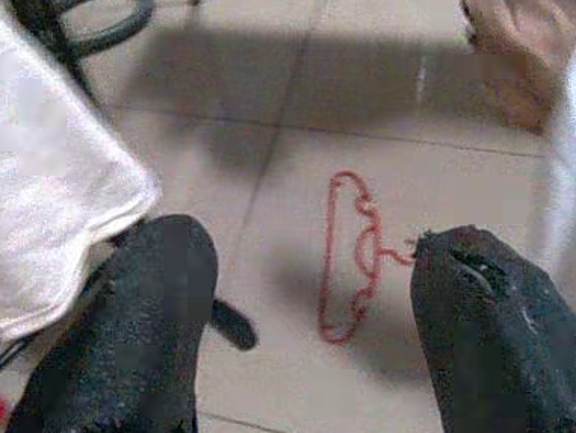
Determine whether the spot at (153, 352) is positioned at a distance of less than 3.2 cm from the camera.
no
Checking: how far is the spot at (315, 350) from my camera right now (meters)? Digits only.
0.887
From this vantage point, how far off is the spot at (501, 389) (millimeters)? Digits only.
69
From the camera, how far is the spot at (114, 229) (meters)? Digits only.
0.578
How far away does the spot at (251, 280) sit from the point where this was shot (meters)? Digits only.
0.971
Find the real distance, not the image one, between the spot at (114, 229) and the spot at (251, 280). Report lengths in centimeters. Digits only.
41.6
